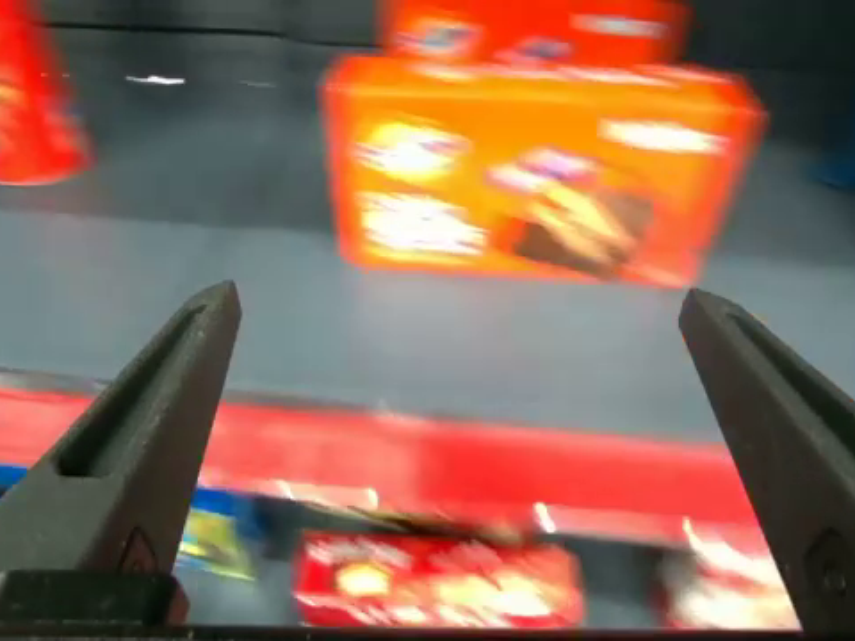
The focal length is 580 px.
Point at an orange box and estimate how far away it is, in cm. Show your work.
Pixel: (542, 171)
Endpoints: (532, 275), (546, 71)
Span in the image = sqrt((546 - 532)^2 + (275 - 71)^2) = 204 px
Physical span: about 10.1 cm
Distance = focal length * physical span / span in the image = 580 * 10.1 / 204 = 28.7 cm
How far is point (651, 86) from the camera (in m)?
0.252
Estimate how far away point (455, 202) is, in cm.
28.6
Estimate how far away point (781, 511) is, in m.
0.090
